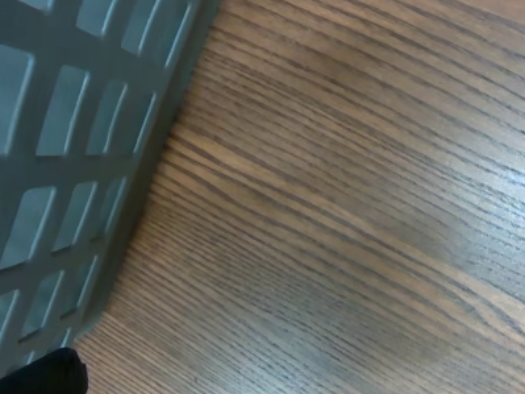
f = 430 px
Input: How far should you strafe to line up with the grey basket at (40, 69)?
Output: 68 millimetres left
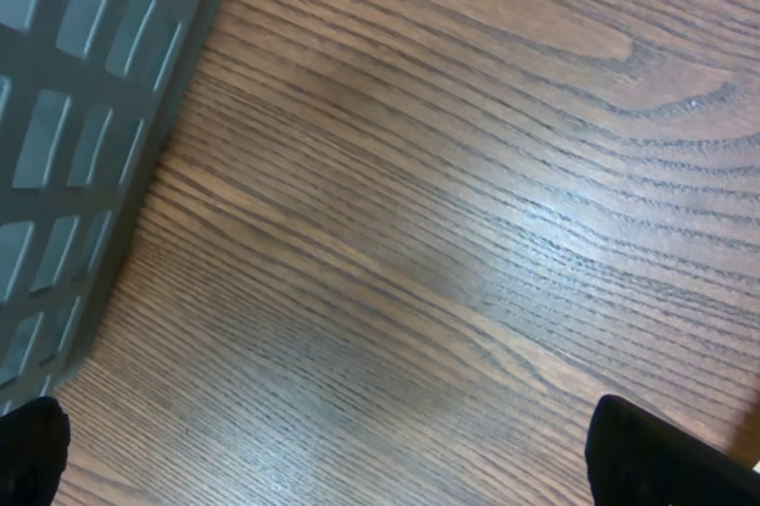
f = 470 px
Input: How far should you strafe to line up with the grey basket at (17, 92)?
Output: 79 millimetres left
